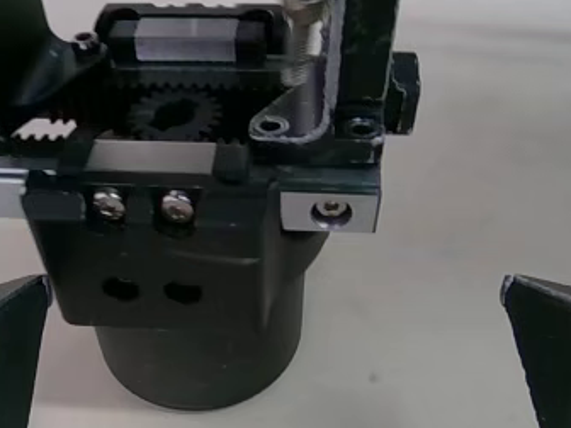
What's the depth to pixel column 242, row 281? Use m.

Pixel column 242, row 281 is at a depth of 0.097 m.

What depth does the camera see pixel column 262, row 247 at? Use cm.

The camera is separated from pixel column 262, row 247 by 9.3 cm.

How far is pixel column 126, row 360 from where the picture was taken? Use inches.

From the lens, pixel column 126, row 360 is about 5.1 in away.

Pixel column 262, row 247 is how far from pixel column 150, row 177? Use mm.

The actual distance between pixel column 150, row 177 and pixel column 262, row 247 is close to 18 mm.

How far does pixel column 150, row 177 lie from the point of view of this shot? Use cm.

Seen from the camera, pixel column 150, row 177 lies at a depth of 9.0 cm.

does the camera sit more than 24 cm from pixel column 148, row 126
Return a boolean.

False

